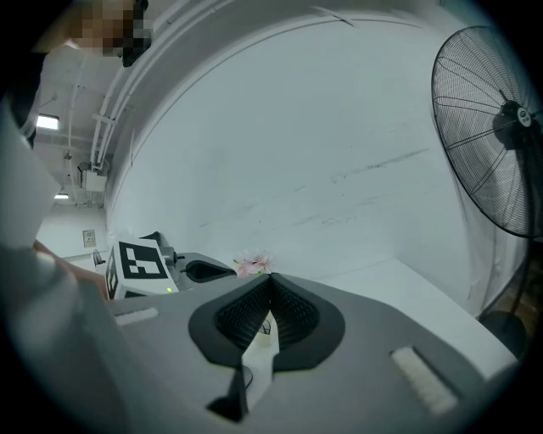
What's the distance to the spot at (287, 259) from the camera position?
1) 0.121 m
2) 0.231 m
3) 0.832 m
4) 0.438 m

4)

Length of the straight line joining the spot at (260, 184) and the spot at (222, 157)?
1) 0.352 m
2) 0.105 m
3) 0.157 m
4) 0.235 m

4)

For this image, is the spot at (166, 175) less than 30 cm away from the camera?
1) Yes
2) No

2)

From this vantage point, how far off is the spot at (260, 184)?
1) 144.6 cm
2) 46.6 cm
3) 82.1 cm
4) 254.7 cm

2)

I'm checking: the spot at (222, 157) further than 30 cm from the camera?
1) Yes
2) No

1)

